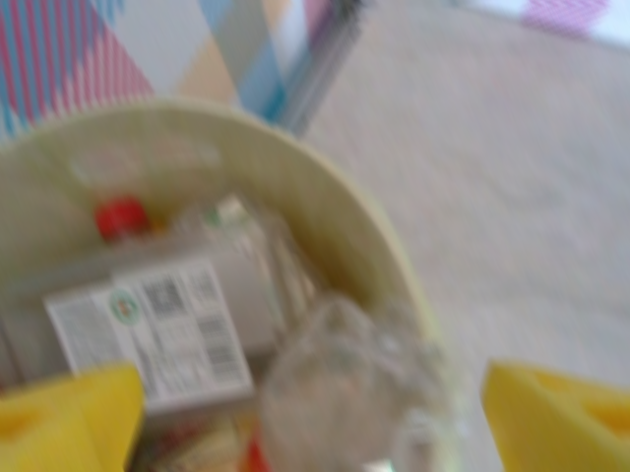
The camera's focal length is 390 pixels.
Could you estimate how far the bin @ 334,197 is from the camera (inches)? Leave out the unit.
7.1
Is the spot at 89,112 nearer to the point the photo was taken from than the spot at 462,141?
Yep
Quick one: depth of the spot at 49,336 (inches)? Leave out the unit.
7.1
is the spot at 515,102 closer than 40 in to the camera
Yep
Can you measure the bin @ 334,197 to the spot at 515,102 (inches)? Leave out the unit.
17.1
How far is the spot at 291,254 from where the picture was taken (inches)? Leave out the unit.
7.8
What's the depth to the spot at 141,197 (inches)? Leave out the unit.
10.0
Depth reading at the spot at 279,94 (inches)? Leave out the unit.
22.1
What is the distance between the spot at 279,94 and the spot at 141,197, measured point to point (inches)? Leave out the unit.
14.2
